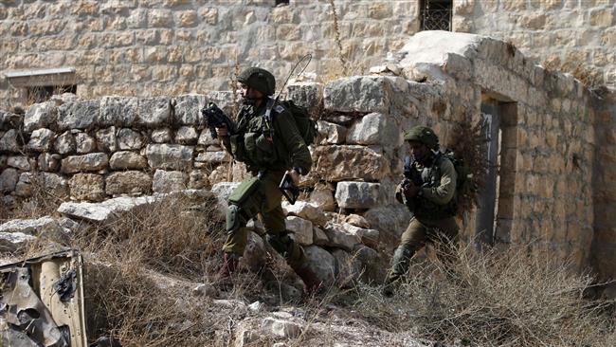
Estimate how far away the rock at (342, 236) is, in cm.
1451.6
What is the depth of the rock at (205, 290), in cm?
1204.7
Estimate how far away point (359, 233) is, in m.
14.844
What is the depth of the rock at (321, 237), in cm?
1439.1
